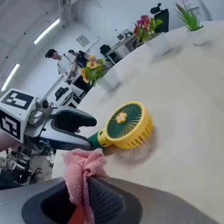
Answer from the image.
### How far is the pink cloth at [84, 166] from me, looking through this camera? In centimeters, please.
approximately 8.9 centimeters

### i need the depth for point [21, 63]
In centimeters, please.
approximately 282.1 centimeters

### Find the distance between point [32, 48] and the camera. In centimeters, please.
approximately 288.3 centimeters

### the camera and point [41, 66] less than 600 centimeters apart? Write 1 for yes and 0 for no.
1

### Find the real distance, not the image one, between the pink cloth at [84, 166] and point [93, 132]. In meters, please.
approximately 0.180 meters

